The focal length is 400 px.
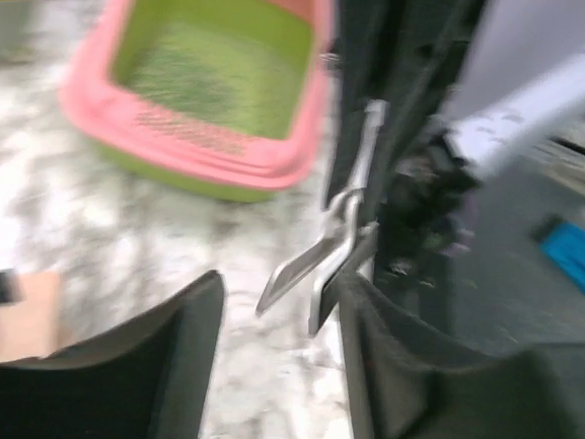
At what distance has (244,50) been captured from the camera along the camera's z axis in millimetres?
656

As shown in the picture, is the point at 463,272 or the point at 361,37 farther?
the point at 463,272

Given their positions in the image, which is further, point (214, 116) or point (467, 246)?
point (467, 246)

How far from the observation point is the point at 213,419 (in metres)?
0.37

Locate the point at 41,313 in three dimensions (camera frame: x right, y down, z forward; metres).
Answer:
(-0.148, 0.055, 0.232)

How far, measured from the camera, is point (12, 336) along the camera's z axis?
216 mm

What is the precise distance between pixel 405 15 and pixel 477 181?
0.35 metres

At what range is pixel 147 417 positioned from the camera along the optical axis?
7.3 centimetres

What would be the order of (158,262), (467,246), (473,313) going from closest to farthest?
(158,262)
(473,313)
(467,246)

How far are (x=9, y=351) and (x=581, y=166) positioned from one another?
96.8 centimetres

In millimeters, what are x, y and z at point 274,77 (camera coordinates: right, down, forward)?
(-29, -230, 649)

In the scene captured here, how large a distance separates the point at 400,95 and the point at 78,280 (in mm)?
361

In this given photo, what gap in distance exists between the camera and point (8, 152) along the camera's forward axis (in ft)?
1.44

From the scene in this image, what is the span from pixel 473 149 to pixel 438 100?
0.973 ft

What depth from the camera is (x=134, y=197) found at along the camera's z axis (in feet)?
1.52

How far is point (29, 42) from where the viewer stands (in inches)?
20.45

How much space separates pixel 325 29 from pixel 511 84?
40.2 centimetres

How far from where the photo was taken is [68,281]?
0.39m

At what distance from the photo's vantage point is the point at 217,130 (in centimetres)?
44.1

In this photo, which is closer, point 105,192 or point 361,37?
point 361,37

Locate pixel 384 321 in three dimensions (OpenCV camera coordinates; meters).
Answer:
(0.021, 0.024, 0.091)

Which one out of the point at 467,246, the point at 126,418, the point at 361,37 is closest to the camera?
the point at 126,418

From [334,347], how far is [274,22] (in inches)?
19.78
